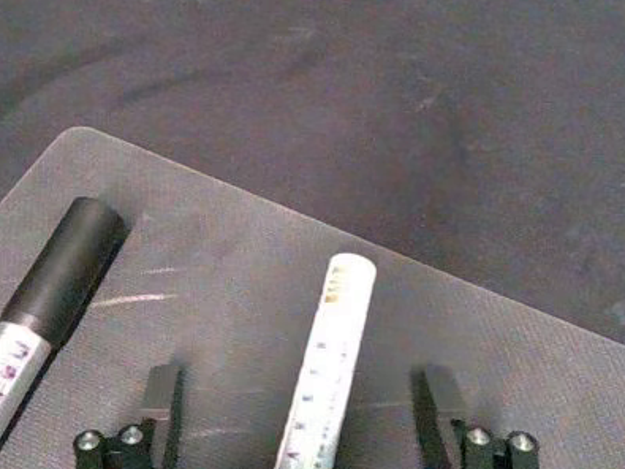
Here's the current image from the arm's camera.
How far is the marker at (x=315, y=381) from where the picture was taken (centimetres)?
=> 17.8
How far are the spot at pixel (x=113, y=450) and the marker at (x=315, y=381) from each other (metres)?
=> 0.060
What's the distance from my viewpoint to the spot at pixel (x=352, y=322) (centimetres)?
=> 18.7
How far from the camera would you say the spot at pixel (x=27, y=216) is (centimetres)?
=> 21.1
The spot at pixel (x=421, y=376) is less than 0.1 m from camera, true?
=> No
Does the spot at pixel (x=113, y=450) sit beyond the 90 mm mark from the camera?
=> Yes
